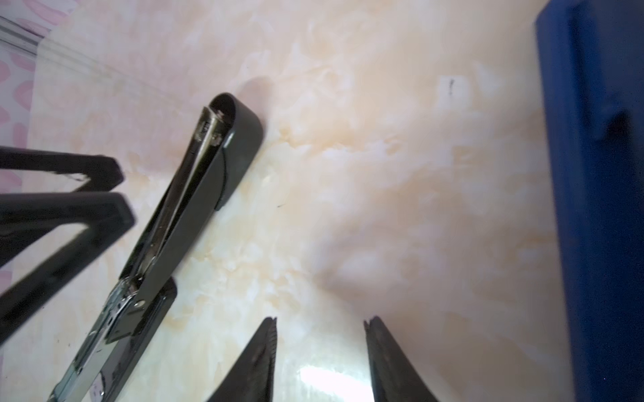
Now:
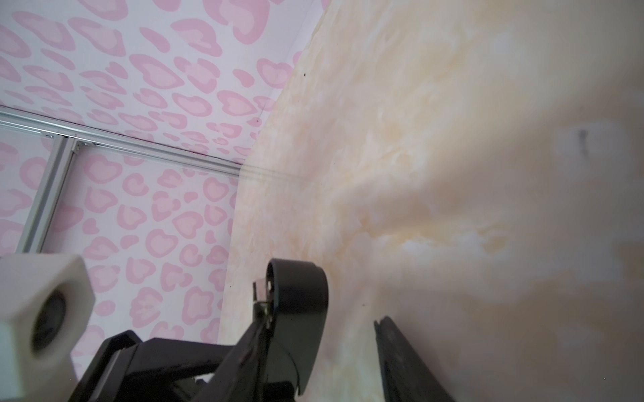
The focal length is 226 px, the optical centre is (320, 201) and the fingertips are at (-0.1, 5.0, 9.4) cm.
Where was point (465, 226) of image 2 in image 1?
[376, 137]
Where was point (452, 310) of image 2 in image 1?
[358, 197]
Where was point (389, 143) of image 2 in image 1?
[318, 58]
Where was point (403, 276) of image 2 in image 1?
[320, 178]
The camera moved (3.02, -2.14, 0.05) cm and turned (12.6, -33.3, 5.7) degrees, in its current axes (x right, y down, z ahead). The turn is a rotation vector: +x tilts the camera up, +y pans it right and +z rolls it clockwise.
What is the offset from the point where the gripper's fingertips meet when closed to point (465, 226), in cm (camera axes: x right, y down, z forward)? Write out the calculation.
In image 1: (376, 137)
Lens distortion: small
Corrected for the turn = (376, 137) rotated by (-12.6, 33.3, -5.7) degrees = (547, 160)
Disparity in x = 547 - 465 = 82 px
Pixels from centre = 547 - 320 = 227 px
Depth = (focal length · move right - pixels from centre · move ahead) / disparity = (226 · 3.02 - 227 · 0.05) / 82 = (682.52 - 11.35) / 82 = 671.17 / 82 = 8.2 cm
Right of the camera = (x - centre x) · depth / focal length = (465 - 320) · 8.2 / 226 = 5.3 cm
Down from the camera = (y - centre y) · depth / focal length = (226 - 201) · 8.2 / 226 = 0.9 cm
Offset = (right, down, depth) - fingertips = (5.3, 0.9, 8.2) - (-0.1, 5.0, 9.4) = (5.4, -4.1, -1.2) cm
Would closing now pinch that exact spot? no
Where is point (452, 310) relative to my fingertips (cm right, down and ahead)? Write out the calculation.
In image 1: (358, 197)
Lens distortion: small
Corrected for the turn = (358, 197) rotated by (-12.6, 33.3, -5.7) degrees = (535, 243)
Disparity in x = 535 - 452 = 83 px
Pixels from centre = 535 - 320 = 215 px
Depth = (focal length · move right - pixels from centre · move ahead) / disparity = (226 · 3.02 - 215 · 0.05) / 83 = (682.52 - 10.75) / 83 = 671.77 / 83 = 8.1 cm
Right of the camera ≈ 4.8 cm
Down from the camera ≈ 3.7 cm
Offset = (right, down, depth) - fingertips = (4.8, 3.7, 8.1) - (-0.1, 5.0, 9.4) = (4.9, -1.3, -1.3) cm
Would closing now pinch that exact spot? no
